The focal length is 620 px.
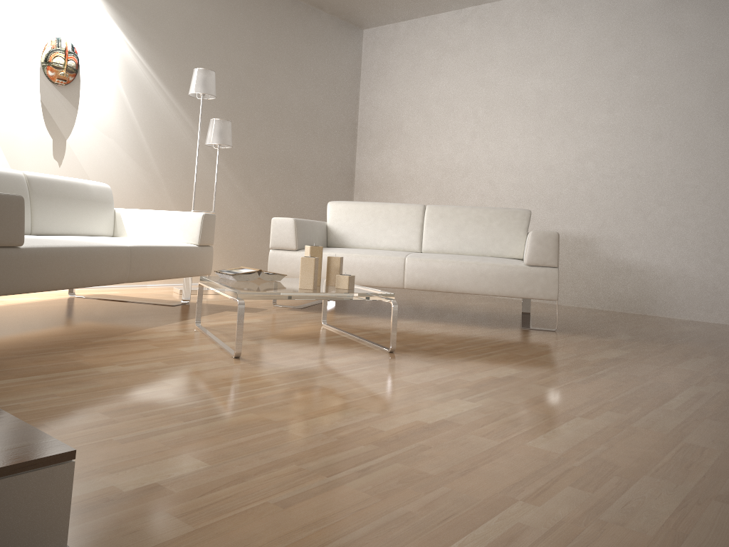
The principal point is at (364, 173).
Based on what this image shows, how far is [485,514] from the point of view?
1141 mm

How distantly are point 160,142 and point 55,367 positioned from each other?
10.3 feet

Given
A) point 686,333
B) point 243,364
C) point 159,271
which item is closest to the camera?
point 243,364

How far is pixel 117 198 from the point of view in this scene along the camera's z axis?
4717 millimetres

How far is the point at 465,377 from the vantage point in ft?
7.49

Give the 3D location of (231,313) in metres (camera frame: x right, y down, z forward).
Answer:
(-0.77, 0.81, 3.61)

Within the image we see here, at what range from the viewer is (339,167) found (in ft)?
21.9

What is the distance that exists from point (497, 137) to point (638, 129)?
1.25m

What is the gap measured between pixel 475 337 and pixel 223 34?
3.60 meters

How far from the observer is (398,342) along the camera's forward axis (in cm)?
294

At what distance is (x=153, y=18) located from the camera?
4.98m

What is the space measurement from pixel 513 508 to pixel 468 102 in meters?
5.13

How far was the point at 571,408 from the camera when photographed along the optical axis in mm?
1923

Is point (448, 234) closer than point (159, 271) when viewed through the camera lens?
No

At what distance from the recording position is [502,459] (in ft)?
4.71

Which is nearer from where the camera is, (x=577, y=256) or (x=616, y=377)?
(x=616, y=377)

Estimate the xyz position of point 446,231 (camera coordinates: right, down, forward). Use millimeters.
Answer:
(570, 403, 4319)

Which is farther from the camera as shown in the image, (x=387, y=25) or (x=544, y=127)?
(x=387, y=25)

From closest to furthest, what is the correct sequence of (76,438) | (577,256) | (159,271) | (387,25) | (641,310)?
(76,438) < (159,271) < (641,310) < (577,256) < (387,25)

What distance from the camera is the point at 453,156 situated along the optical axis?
20.0ft

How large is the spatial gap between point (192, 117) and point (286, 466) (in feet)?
14.0

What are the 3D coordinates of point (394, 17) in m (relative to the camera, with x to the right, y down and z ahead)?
(0.32, -1.65, 6.59)

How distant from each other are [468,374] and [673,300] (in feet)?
10.2
